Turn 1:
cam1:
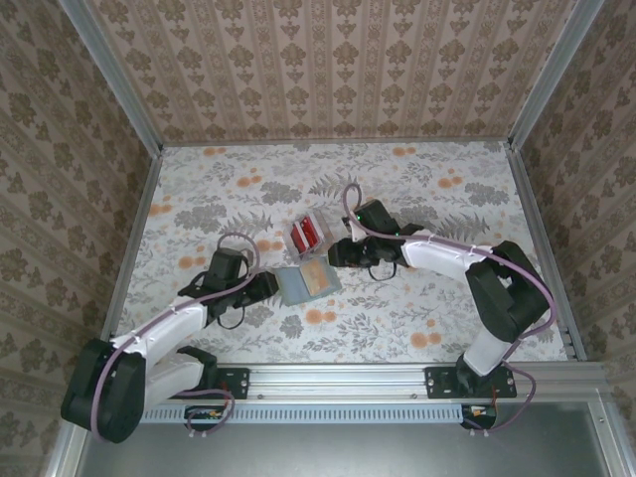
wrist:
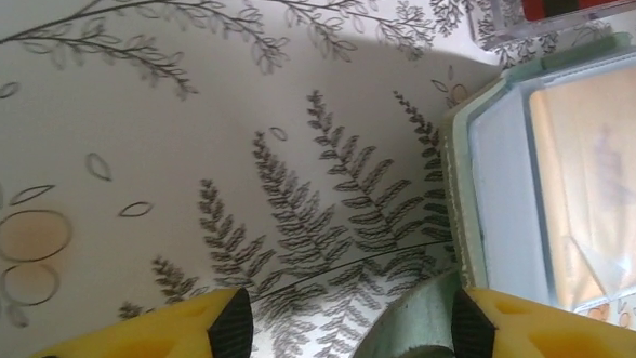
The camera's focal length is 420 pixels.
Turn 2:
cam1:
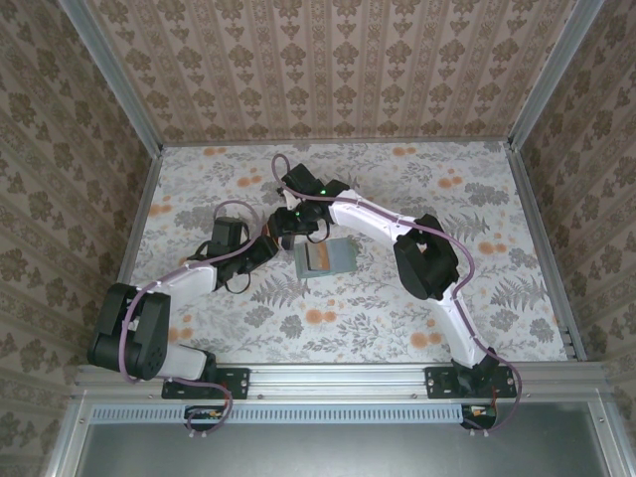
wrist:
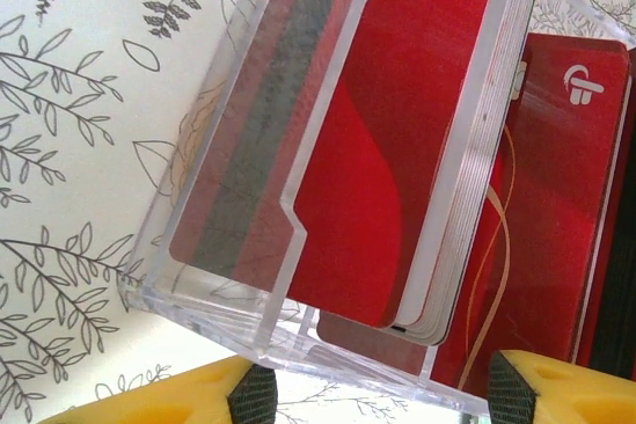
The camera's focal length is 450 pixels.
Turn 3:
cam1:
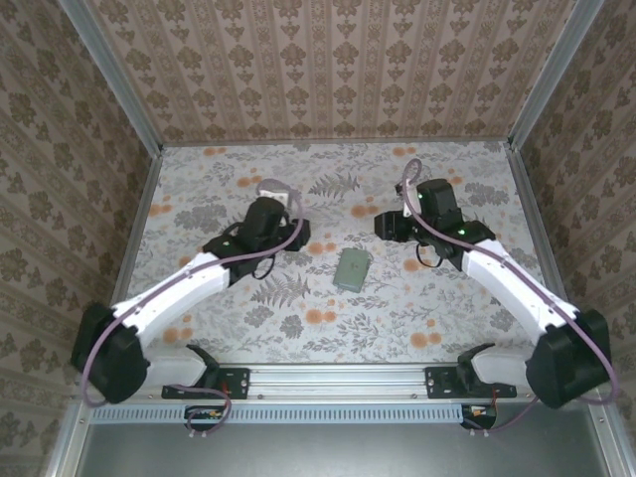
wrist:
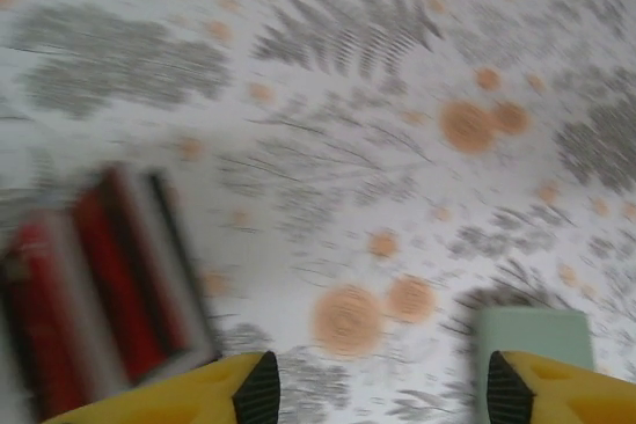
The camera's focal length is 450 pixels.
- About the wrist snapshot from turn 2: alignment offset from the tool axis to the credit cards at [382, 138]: left by 0.0 cm / up by 4.4 cm
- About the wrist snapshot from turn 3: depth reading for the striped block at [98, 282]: 18.5 cm
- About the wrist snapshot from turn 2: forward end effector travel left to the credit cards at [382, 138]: 2.1 cm
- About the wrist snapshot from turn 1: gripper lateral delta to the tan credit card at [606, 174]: right by 9.6 cm
